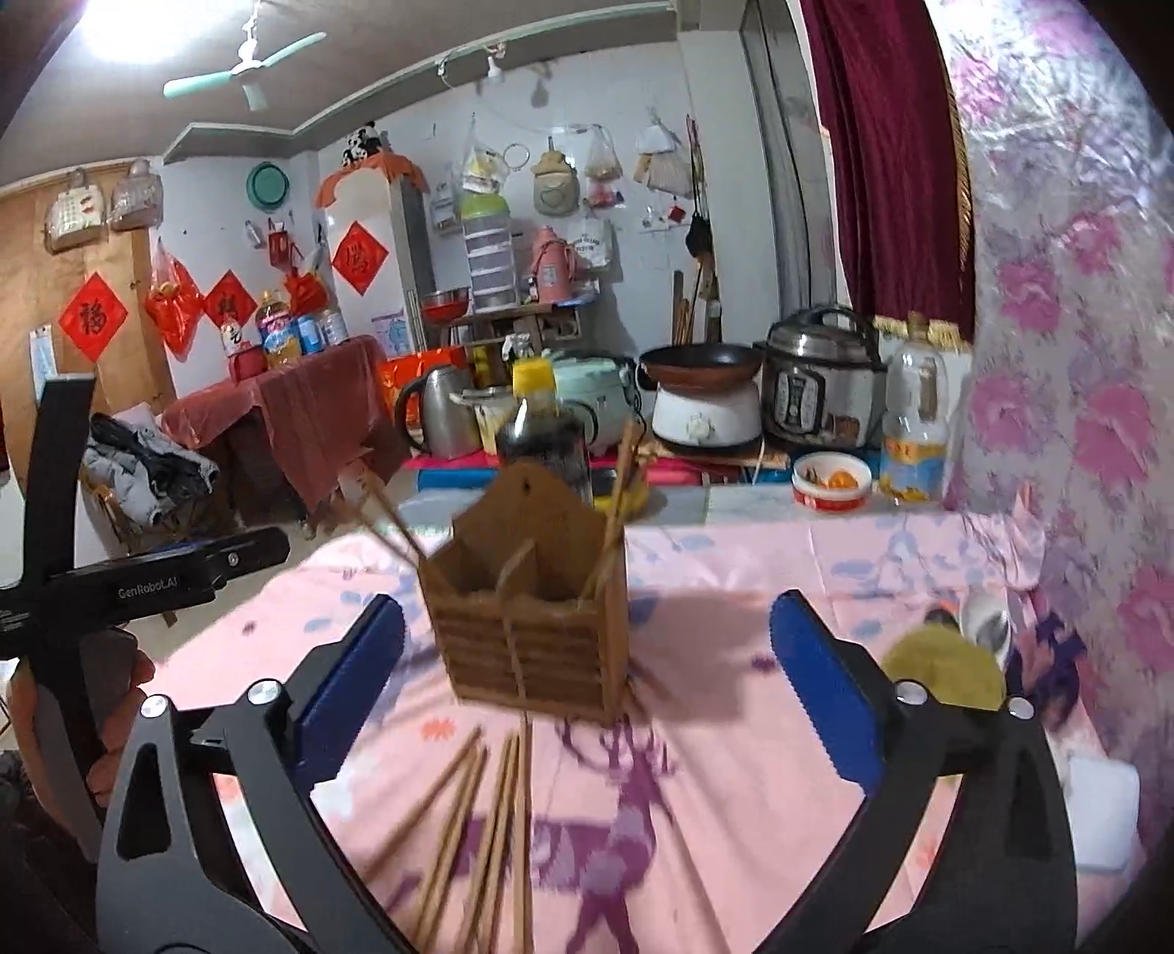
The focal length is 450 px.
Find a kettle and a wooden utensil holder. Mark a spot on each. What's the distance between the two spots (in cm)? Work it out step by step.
Kettle: pixel (450, 425), depth ≈ 104.9 cm
Wooden utensil holder: pixel (519, 641), depth ≈ 30.7 cm
Gap across the image ≈ 36.4 cm
Depth gap = 104.9 − 30.7 = 74.2 cm
Straight-line distance = √(gap across the image² + depth gap²) = √(36.4² + 74.2²) = 82.6 cm
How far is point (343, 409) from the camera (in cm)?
181.4
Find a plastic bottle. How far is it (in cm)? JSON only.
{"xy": [915, 392], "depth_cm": 51.9}
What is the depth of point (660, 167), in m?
1.89
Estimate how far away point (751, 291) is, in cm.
195.1
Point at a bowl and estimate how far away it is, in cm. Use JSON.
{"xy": [821, 498], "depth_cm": 53.9}
